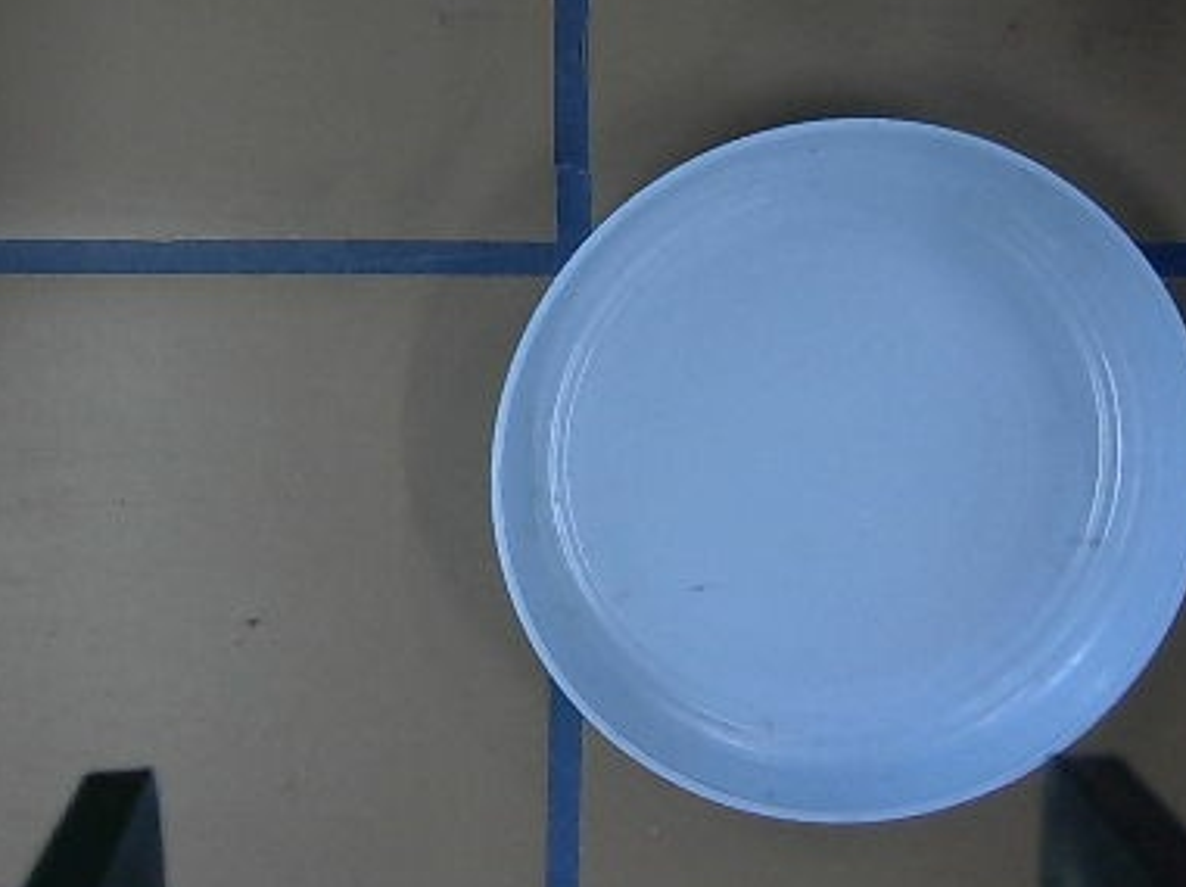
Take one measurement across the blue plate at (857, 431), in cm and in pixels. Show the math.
Real size ≈ 20.1 cm
Opposite edges: (851, 122), (851, 820)
Apparent size = 820 - 122 = 698 px
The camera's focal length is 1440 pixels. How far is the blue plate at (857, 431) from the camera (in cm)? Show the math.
Distance = focal length * real size / apparent size = 1440 * 20.1 / 698 = 41.5 cm
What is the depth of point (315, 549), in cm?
42.8
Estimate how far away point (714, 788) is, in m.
0.414
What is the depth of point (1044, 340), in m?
0.415
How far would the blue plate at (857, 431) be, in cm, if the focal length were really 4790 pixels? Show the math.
Distance = focal length * real size / apparent size = 4790 * 20.1 / 698 = 137.9 cm
